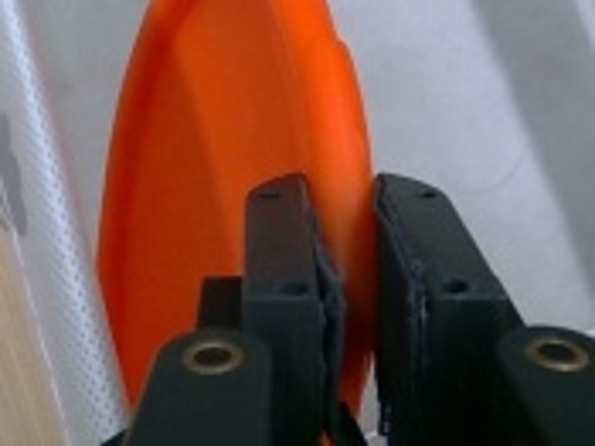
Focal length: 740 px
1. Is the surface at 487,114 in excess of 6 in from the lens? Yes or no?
yes
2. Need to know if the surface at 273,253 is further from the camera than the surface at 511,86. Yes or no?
no
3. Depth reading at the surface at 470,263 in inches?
3.4 in
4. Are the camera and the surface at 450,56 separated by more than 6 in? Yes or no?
yes
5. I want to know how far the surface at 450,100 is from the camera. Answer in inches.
13.2 in
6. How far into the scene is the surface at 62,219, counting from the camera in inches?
3.8 in
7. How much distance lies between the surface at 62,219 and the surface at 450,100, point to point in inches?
10.5 in
